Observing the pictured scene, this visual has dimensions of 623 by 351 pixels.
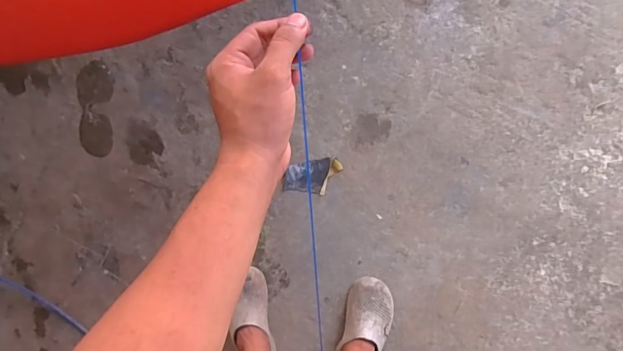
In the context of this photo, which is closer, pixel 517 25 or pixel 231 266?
pixel 231 266

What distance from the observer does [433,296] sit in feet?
3.334

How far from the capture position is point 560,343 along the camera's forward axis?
101.3 centimetres

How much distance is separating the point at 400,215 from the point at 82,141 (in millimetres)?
825

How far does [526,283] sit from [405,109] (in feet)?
1.729

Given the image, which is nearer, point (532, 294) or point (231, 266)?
point (231, 266)

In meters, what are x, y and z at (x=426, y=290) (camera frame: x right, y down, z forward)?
(0.291, 0.291, 1.015)

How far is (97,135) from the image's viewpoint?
1.014 meters

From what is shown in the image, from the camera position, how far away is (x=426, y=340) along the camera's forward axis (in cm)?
101.9

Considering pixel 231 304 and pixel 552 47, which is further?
pixel 552 47

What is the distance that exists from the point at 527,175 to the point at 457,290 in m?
0.334

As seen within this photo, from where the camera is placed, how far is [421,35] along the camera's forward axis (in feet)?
3.168

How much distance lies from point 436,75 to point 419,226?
14.63 inches

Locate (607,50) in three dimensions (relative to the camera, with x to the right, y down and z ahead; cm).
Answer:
(69.9, -29.5, 94.4)

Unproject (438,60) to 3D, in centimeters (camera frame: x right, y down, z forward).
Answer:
(30.5, -27.7, 96.2)

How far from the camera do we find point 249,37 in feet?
1.050

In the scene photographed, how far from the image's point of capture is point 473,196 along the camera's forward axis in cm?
99.3

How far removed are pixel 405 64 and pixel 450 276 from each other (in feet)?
1.774

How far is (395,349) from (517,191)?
0.500 metres

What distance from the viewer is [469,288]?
1010mm

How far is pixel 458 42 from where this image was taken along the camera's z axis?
3.151ft
